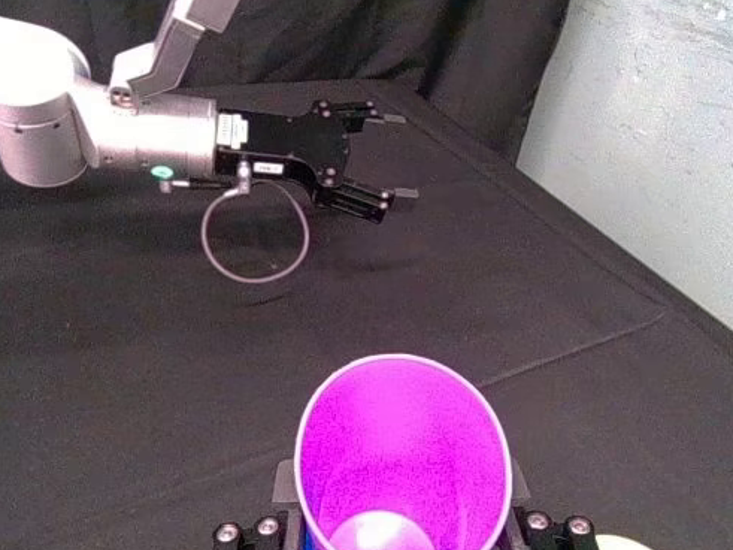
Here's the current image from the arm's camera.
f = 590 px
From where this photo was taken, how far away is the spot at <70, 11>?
71.3 cm

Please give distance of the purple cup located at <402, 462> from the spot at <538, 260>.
42.2 cm

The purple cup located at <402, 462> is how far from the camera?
19.1 cm

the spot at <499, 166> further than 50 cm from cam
Yes

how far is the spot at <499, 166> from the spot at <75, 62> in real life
49.7 cm

